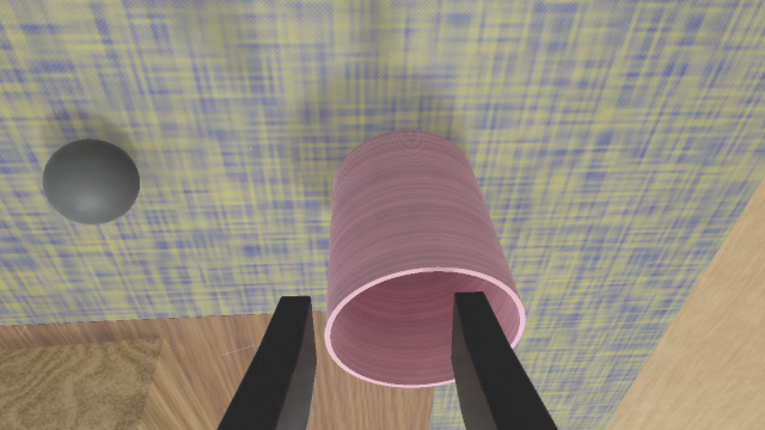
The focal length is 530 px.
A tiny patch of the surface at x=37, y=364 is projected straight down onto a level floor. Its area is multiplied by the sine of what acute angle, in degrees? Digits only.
0
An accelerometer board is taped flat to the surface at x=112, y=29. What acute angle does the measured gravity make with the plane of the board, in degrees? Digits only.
90
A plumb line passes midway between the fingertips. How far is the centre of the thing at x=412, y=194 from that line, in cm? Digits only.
4
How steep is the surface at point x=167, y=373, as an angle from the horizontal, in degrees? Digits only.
90
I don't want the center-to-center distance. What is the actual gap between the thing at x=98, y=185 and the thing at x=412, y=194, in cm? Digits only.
8
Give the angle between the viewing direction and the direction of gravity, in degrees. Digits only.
42
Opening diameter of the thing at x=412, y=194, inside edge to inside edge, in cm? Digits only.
7
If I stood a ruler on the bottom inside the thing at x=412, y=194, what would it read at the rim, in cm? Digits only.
8
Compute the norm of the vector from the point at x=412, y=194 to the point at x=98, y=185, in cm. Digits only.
11
